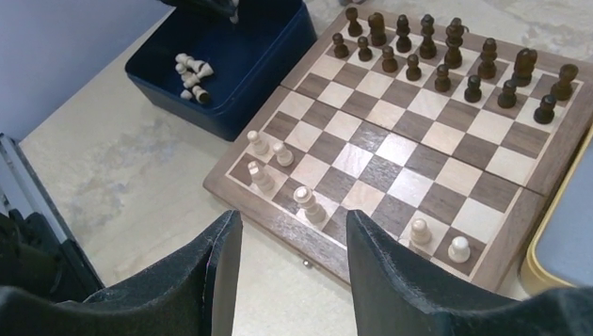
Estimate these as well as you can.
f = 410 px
1. What's the camera depth reading for the spot at (362, 274), in mm? A rough figure will do. Answer in JSON.
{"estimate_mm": 110}
2. Estimate the camera's range to the spot at (436, 148). [mm] A rough figure will do. Answer in JSON.
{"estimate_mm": 371}
3. In terms of distance from the camera, does the spot at (567, 236) exceed the spot at (412, 39)? Answer in JSON.
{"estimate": false}
